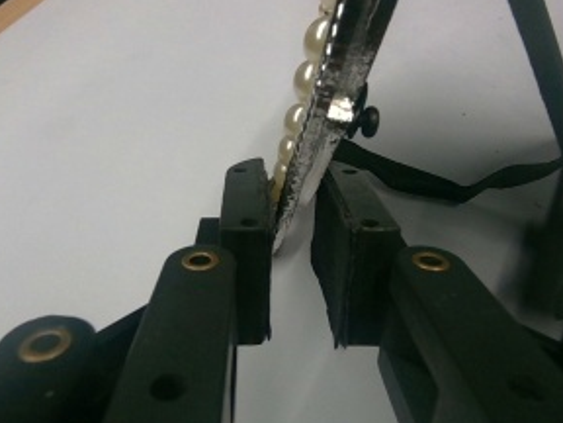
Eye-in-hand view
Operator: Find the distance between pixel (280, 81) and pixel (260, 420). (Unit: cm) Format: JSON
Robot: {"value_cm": 16}
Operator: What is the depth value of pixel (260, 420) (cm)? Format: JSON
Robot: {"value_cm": 13}
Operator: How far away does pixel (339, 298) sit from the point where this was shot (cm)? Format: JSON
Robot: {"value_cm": 9}
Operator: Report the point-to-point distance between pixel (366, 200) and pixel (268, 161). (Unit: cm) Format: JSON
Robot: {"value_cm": 10}
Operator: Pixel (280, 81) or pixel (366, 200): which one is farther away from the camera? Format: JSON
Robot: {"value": "pixel (280, 81)"}
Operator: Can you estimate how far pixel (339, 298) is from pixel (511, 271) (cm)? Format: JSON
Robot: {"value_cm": 8}
